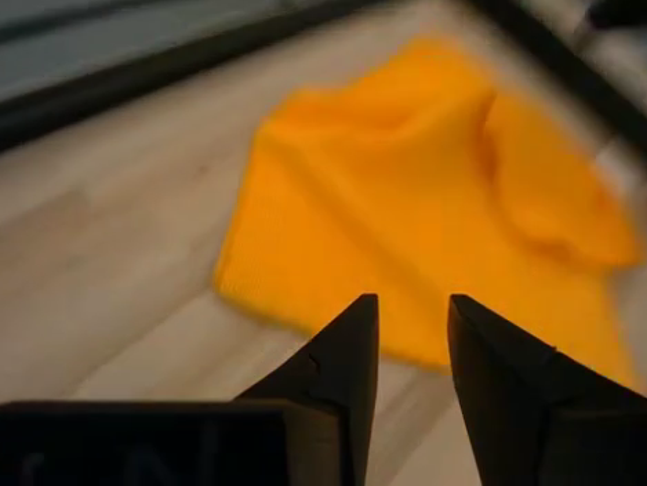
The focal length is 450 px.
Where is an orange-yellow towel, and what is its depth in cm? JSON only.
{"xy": [425, 195], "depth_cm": 32.9}
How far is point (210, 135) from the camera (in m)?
0.296
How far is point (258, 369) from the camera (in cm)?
23.9
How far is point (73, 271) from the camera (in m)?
0.231
